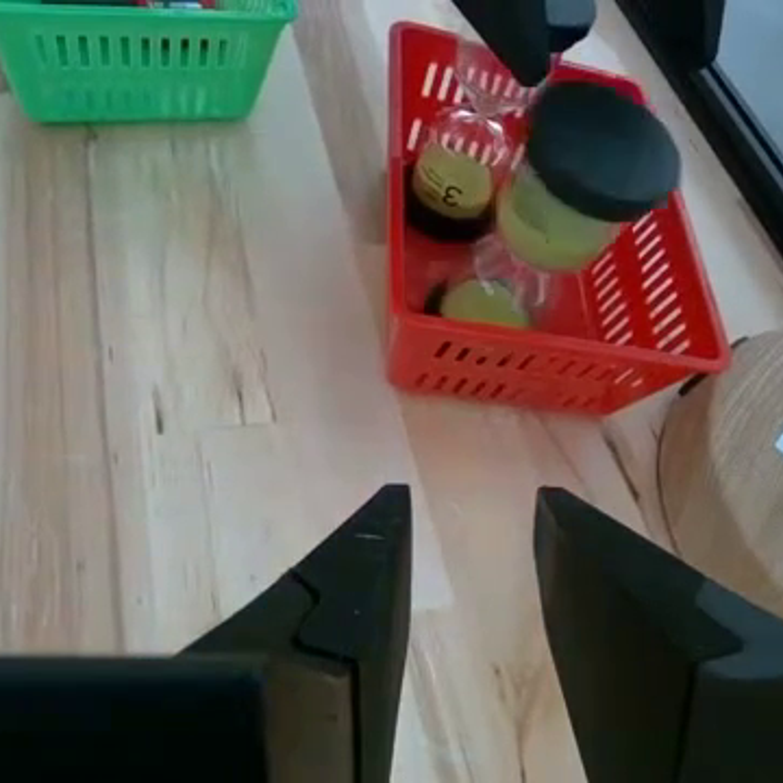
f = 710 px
For alignment with the green basket at (109, 64), is a rightward move of the end effector required? (Y/N)
N
For the hand to aim right at the green basket at (109, 64), up or down according to its camera?
up
Teleop check — nudging the hand 30 centimetres forward, would it still be short of the red basket at (636, 318)? (Y/N)
N
i need the depth for the green basket at (109, 64)
Answer in cm. Roughly is fine. Number only.
26
Does the end effector need a leftward or rightward shift to align with the red basket at (636, 318)?
right
